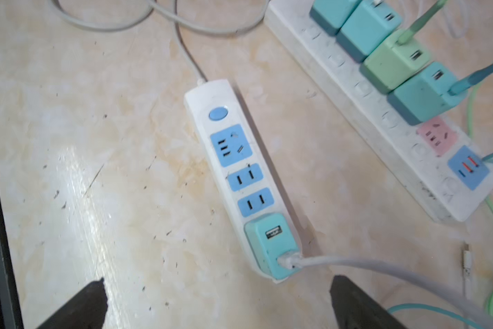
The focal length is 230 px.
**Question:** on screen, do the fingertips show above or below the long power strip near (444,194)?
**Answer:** below

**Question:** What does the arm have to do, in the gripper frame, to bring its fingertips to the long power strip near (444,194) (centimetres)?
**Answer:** right: 23.0 cm, down: 4.8 cm, forward: 12.8 cm

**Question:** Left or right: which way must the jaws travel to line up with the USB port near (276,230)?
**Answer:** right

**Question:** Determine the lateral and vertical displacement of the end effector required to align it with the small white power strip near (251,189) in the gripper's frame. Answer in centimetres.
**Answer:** right: 3.5 cm, down: 3.7 cm

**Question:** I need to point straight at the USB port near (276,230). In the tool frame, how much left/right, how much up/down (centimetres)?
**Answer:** right: 5.0 cm, down: 4.9 cm

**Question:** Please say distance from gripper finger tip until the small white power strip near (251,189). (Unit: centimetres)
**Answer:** 13.4 cm

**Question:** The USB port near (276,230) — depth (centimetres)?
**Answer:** 19.1 cm

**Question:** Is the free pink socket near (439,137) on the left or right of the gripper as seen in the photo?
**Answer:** right

